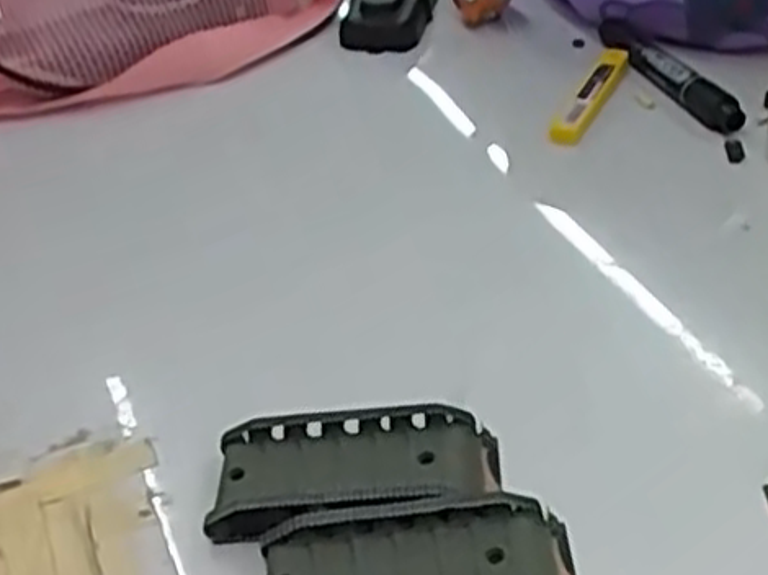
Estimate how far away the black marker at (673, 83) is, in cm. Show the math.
Edges: (600, 25), (742, 128)
Physical size across the view ~ 10.2 cm
Size in pixels = sqrt((742 - 600)**2 + (128 - 25)**2) = 175 px
Focal length ~ 1070 px
Depth = focal length * physical size / size in pixels = 1070 * 10.2 / 175 = 62.4 cm
